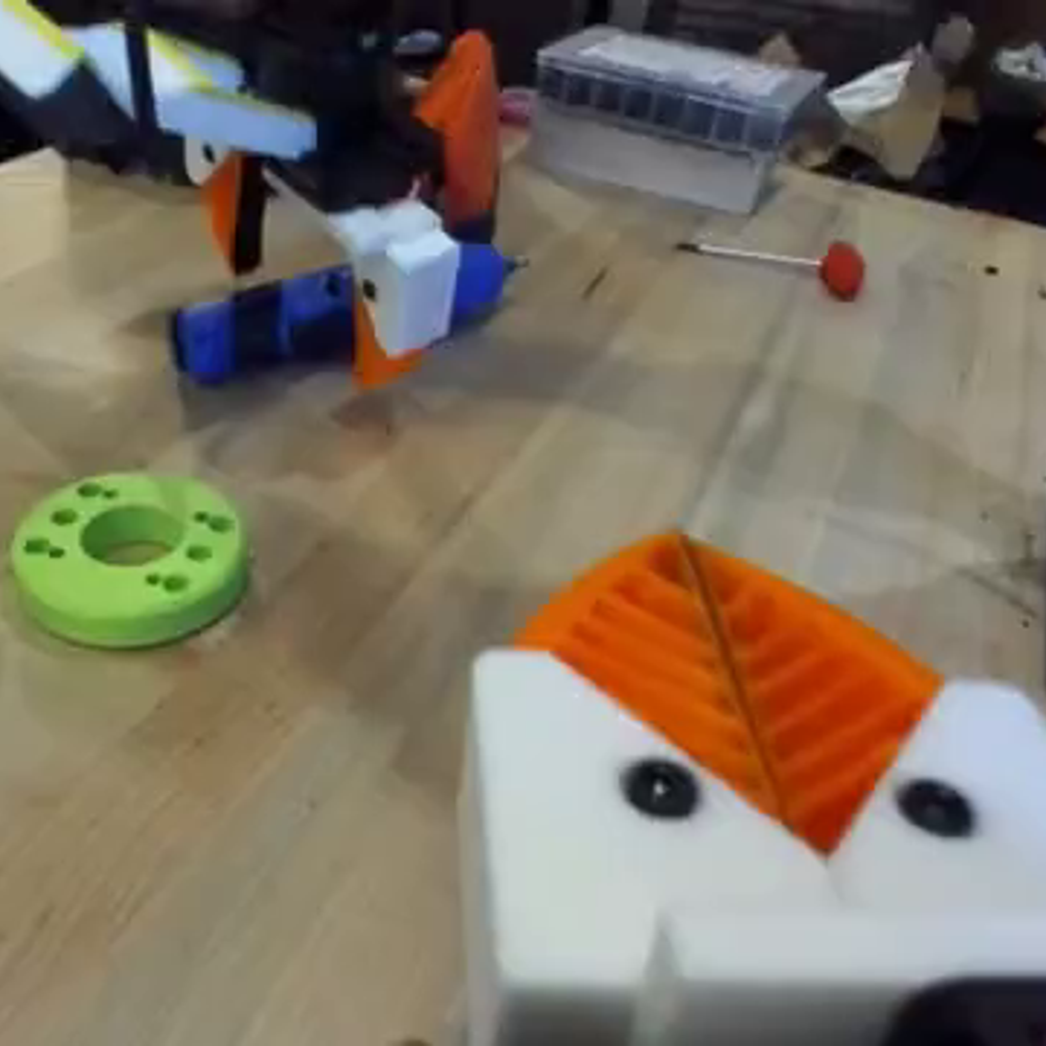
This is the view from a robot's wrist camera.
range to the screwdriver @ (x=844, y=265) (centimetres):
70.5
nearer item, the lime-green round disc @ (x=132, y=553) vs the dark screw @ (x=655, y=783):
dark screw
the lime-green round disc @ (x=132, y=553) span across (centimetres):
8.7
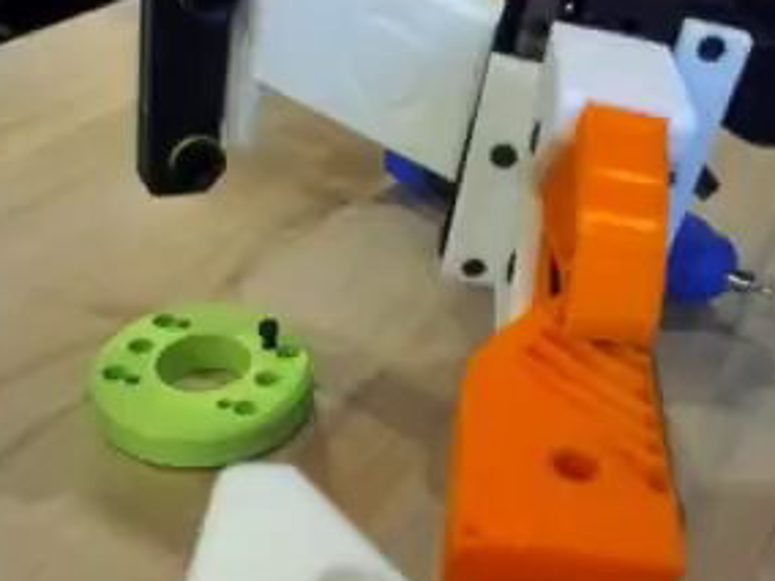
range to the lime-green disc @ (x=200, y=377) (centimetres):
42.9
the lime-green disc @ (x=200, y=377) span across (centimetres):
8.7
